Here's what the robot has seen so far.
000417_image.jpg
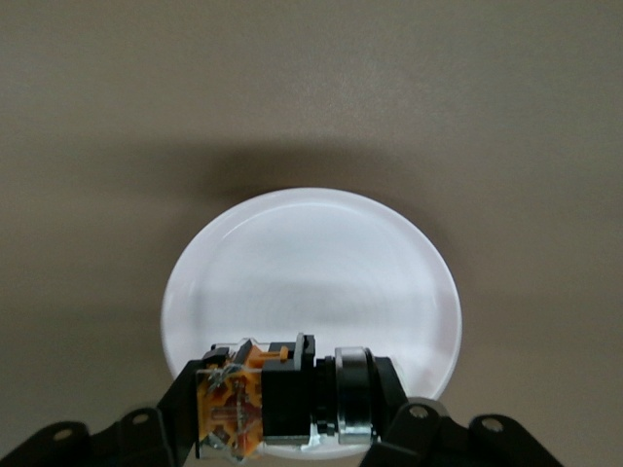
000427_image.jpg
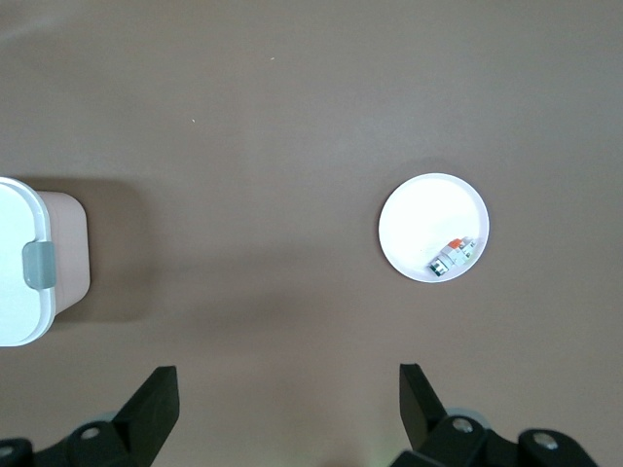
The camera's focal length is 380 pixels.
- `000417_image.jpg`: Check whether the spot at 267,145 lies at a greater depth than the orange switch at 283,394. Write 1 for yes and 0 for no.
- 1
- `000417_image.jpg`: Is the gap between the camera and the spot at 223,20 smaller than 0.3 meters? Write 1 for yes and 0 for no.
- 1
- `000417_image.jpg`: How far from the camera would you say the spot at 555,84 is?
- Relative to the camera, the spot at 555,84 sits at a depth of 0.207 meters.
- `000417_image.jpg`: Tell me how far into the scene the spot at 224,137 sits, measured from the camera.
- The image puts the spot at 224,137 at a depth of 0.215 meters.
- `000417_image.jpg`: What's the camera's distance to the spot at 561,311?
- The spot at 561,311 appears at a camera distance of 0.242 meters.
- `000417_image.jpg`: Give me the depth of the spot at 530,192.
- Seen from the camera, the spot at 530,192 lies at a depth of 0.222 meters.
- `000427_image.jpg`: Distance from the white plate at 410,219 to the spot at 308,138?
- Measured point to point, the spot at 308,138 and the white plate at 410,219 are 0.219 meters apart.
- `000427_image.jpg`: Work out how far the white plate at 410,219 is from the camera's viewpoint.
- The camera's distance to the white plate at 410,219 comes out to 0.641 meters.
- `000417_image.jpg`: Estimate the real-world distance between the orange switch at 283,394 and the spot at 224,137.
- From the orange switch at 283,394 to the spot at 224,137 it is 0.145 meters.
